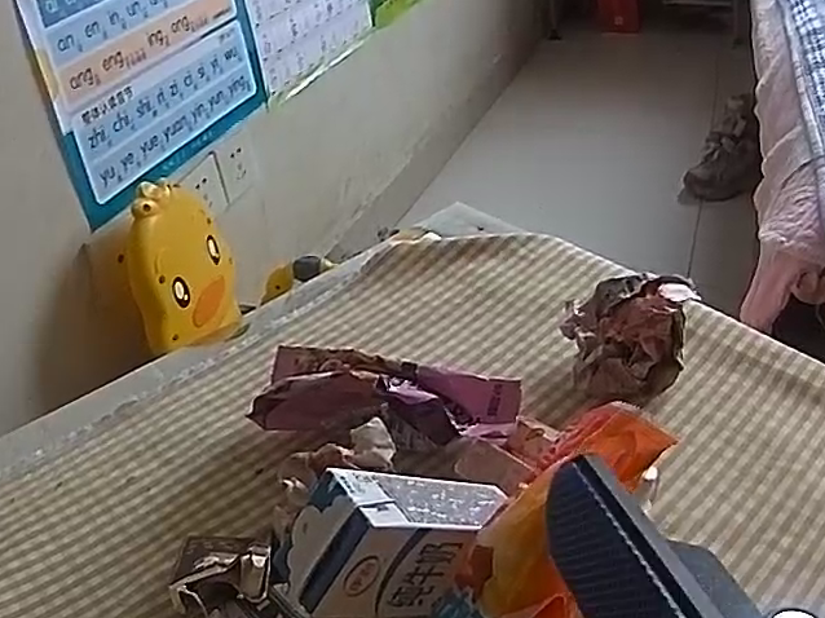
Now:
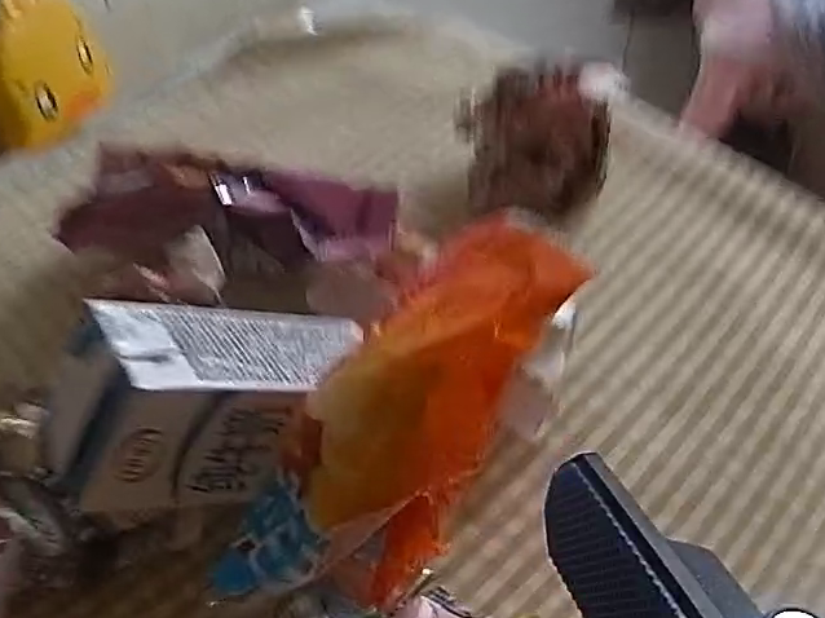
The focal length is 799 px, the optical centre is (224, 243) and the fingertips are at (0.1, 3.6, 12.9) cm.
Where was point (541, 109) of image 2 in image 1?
[631, 313]
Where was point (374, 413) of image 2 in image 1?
[527, 541]
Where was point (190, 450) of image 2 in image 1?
[394, 573]
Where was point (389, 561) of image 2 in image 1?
out of view
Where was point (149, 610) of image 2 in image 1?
out of view
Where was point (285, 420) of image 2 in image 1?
[457, 552]
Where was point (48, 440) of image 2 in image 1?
[281, 569]
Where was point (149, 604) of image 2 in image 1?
out of view
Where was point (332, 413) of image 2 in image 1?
[499, 542]
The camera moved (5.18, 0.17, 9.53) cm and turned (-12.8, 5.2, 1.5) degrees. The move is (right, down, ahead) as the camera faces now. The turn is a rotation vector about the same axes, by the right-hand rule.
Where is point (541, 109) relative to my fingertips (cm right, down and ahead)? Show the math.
Match in image 1: (631, 313)
Lens distortion: too large to triangulate
Estimated depth ≈ 33.6 cm
Right of the camera ≈ 14.3 cm
Down from the camera ≈ -6.0 cm
From the fingertips = (right, down, depth) - fingertips = (14.3, -6.0, 33.6) - (0.1, 3.6, 12.9) = (14.2, -9.6, 20.7) cm
Between the fingers? no
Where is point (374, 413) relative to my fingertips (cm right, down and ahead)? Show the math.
Match in image 1: (527, 541)
Lens distortion: too large to triangulate
Estimated depth ≈ 19.8 cm
Right of the camera = (x - centre x) * depth / focal length = (374 - 224) * 19.8 / 799 = 3.7 cm
Down from the camera = (y - centre y) * depth / focal length = (413 - 243) * 19.8 / 799 = 4.2 cm
From the fingertips = (right, down, depth) - fingertips = (3.7, 4.2, 19.8) - (0.1, 3.6, 12.9) = (3.6, 0.6, 6.9) cm
Between the fingers? no
